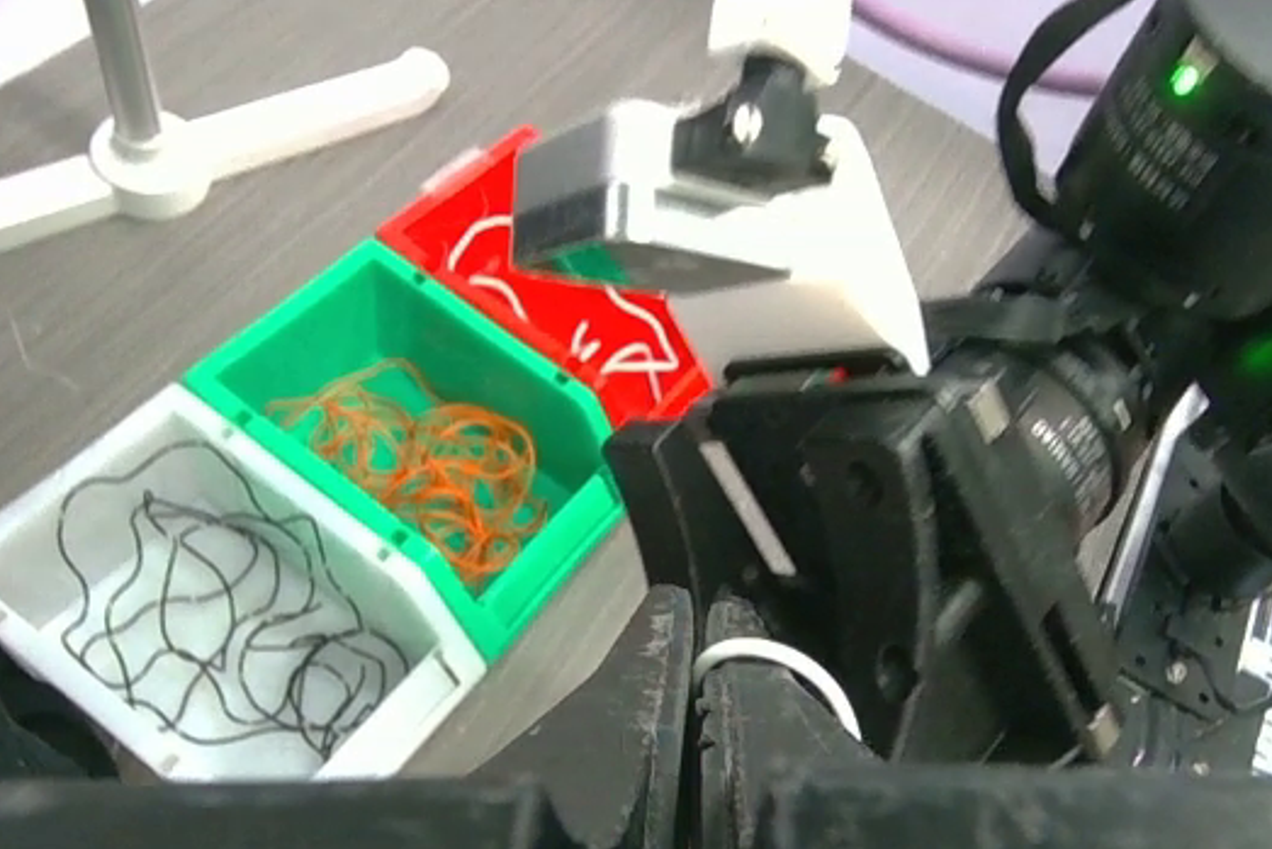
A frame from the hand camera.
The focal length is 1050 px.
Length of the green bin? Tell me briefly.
I'd say 184 millimeters.
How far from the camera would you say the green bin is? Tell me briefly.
Approximately 540 millimeters.
